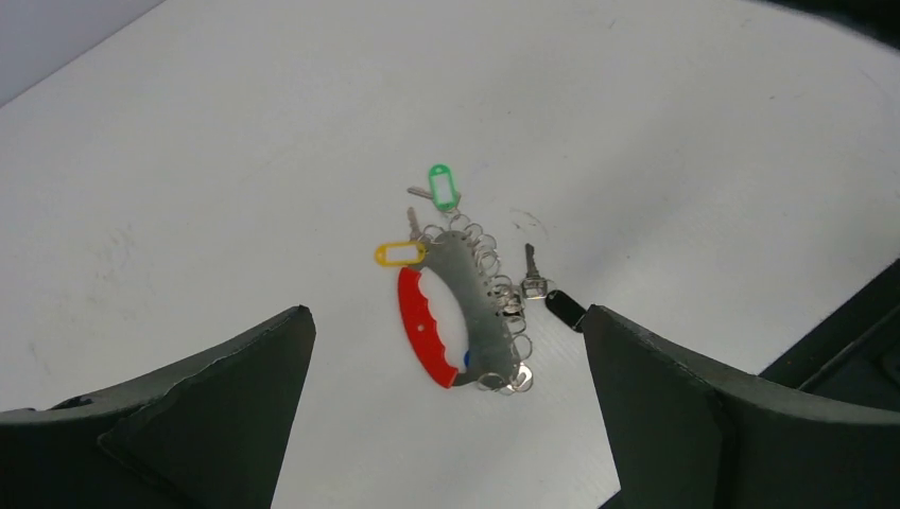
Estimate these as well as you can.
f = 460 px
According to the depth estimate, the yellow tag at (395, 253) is 44 centimeters from the camera.
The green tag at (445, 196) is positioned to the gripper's left.
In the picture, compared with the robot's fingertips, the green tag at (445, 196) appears higher.
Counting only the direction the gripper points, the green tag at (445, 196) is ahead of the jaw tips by 25 centimeters.
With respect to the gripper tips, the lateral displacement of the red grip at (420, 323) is 3 centimeters to the left.
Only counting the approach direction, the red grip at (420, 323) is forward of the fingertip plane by 14 centimeters.
